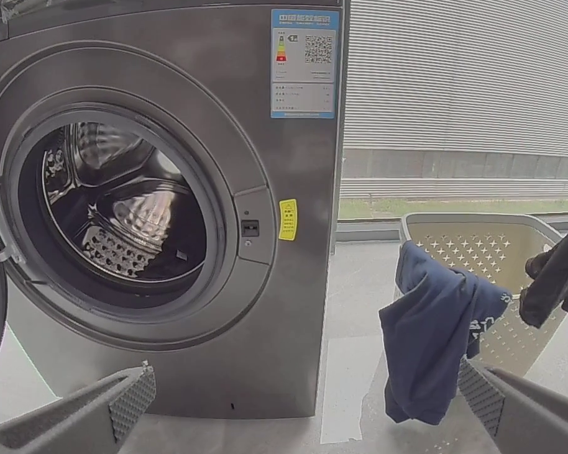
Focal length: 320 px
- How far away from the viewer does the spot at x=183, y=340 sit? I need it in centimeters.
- 49.5 cm.
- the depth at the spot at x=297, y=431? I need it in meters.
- 0.597 m.
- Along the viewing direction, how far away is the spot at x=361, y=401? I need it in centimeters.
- 65.4 cm.
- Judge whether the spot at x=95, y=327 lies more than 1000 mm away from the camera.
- Nope.
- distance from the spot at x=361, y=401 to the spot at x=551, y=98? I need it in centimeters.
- 140.6 cm.
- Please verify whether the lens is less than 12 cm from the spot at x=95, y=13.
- Nope.
